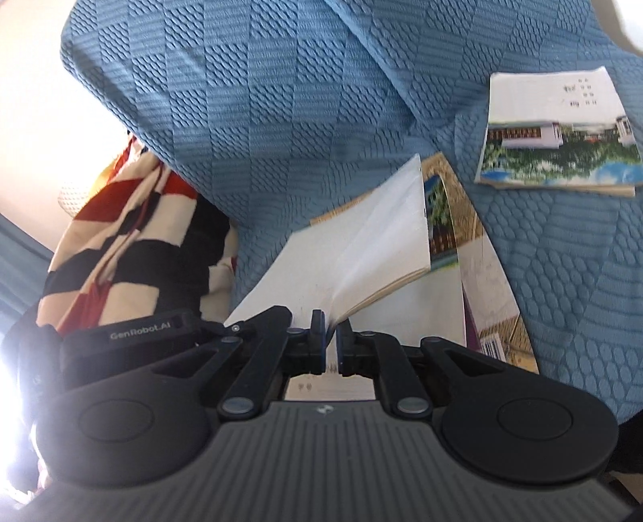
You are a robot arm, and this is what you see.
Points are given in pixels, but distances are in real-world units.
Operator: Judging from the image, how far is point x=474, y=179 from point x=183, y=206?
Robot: About 45.7 cm, straight-line.
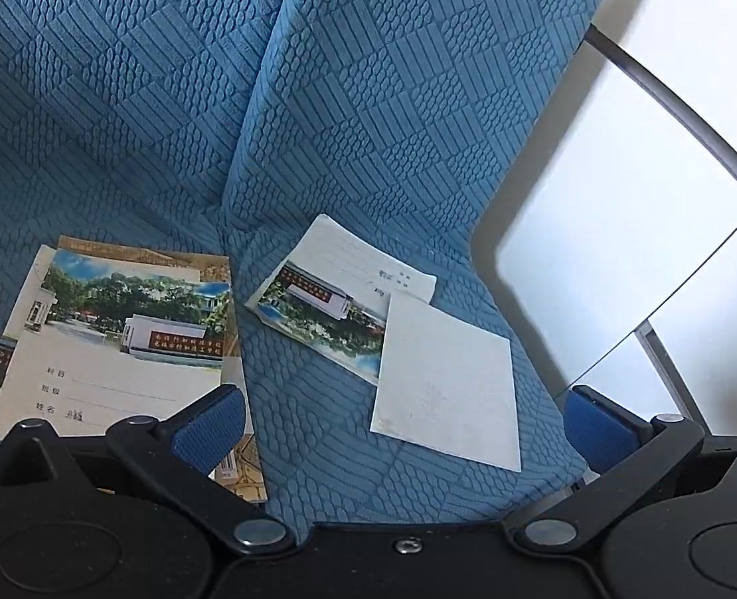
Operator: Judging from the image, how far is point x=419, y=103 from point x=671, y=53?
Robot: About 35.0 cm, straight-line.
